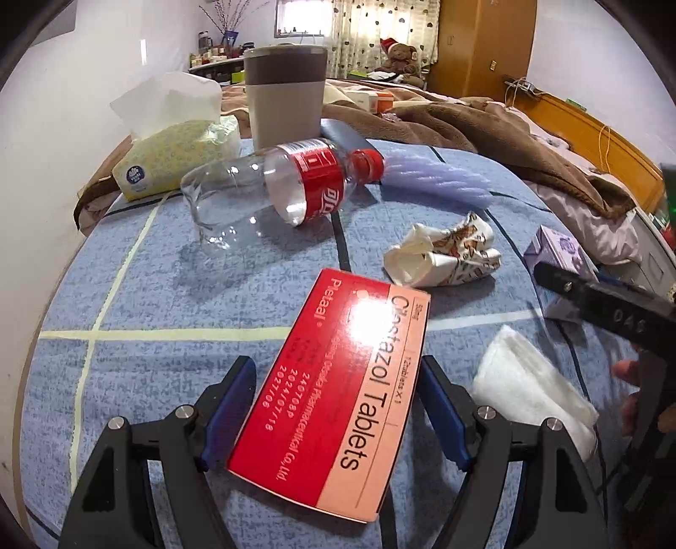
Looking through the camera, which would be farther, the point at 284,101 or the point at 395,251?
the point at 284,101

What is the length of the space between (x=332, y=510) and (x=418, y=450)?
0.164ft

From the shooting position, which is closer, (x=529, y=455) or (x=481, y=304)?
(x=529, y=455)

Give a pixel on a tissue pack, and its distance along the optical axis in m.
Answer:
(173, 157), 0.190 m

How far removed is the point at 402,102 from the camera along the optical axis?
61.2 cm

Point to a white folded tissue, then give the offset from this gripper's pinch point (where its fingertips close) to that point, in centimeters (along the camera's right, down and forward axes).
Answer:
(531, 398), offset (10.0, 1.9, -3.5)

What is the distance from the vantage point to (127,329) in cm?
12.0

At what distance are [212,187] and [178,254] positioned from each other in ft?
0.20

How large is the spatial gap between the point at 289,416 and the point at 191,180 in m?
0.13

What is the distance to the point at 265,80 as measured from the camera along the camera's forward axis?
0.574 ft

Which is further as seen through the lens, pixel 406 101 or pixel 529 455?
pixel 406 101

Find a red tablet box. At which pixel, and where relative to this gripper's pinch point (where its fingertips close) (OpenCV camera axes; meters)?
[333,398], offset (0.000, 0.006, -0.037)

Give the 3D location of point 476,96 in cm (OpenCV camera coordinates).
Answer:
(104.5, -143.8, 129.4)

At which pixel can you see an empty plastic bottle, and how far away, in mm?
(270, 189), 145 mm

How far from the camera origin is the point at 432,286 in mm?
155

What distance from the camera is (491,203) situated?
0.21m

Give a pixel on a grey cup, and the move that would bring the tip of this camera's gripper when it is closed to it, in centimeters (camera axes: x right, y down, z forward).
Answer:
[285, 97], offset (-4.5, -21.7, 6.1)

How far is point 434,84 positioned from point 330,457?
2.71m

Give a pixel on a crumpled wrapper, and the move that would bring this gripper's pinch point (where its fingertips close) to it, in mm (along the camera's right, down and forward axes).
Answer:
(442, 256), offset (59, -54, 1)

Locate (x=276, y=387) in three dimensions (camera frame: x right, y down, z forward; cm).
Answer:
(-2.3, 3.8, 9.6)

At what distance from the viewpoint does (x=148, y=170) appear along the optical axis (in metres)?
0.19

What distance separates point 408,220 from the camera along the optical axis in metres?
0.20

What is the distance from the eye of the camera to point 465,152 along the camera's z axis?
337 millimetres
